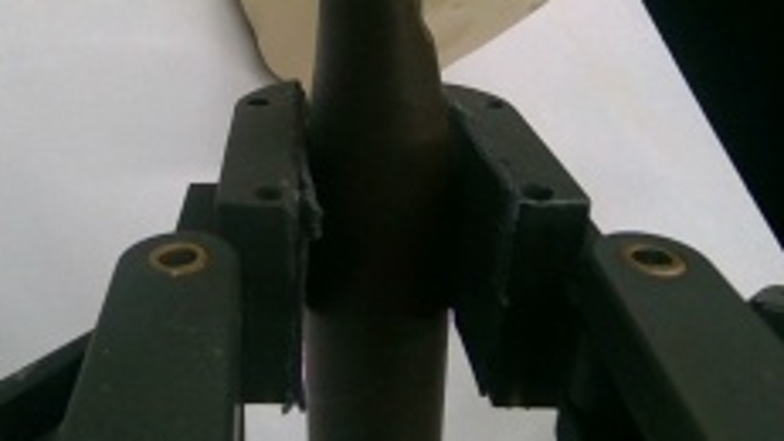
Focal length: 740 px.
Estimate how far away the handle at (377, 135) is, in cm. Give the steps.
True size ≈ 1.6 cm
Edge pixels: (310, 135), (449, 135)
Size in pixels = 449 − 310 = 139 px
Distance from the camera = focal length × true size / size in pixels = 740 × 1.6 / 139 = 8.5 cm
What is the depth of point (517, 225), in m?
0.072
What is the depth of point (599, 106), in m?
0.426
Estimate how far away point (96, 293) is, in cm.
18.7
